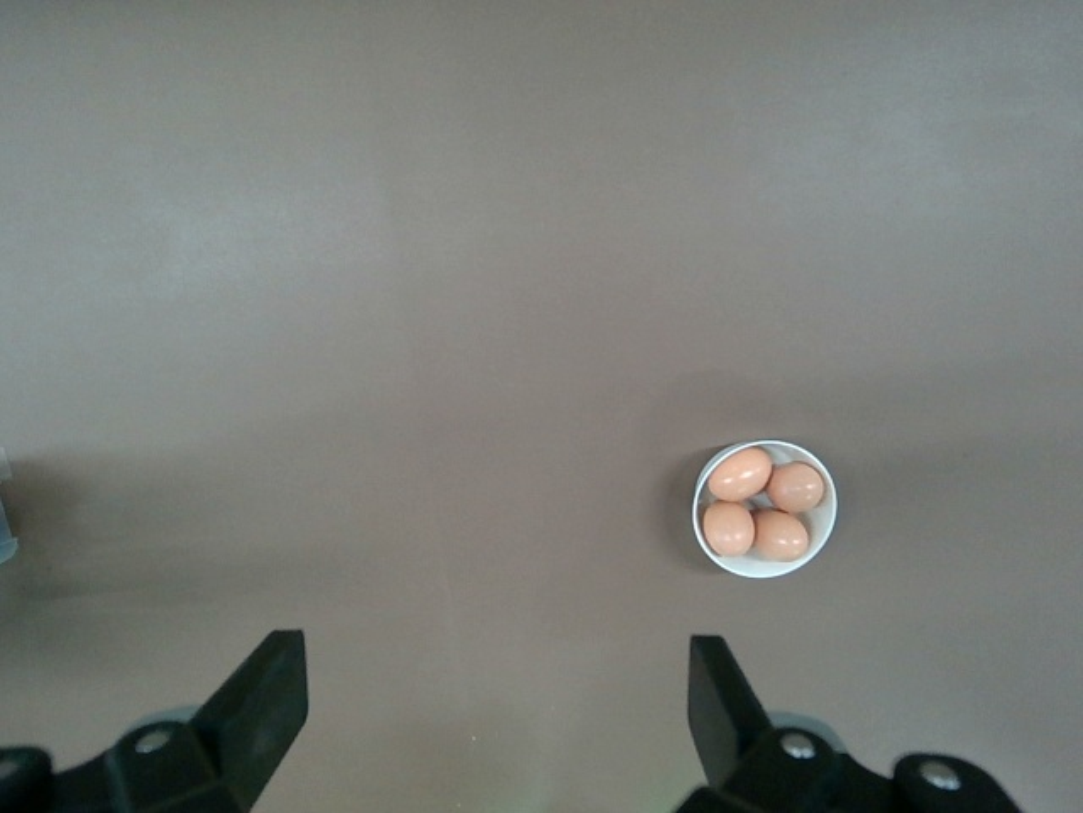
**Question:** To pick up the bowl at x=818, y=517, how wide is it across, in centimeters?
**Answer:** Approx. 11.7 cm.

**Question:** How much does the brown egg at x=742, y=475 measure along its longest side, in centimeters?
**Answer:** Approx. 5.7 cm.

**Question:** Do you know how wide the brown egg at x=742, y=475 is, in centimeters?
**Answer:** Approx. 3.5 cm.

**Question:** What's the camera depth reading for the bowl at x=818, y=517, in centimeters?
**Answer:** Approx. 53.7 cm.

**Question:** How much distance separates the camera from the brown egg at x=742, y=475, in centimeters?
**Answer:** Approx. 53.5 cm.

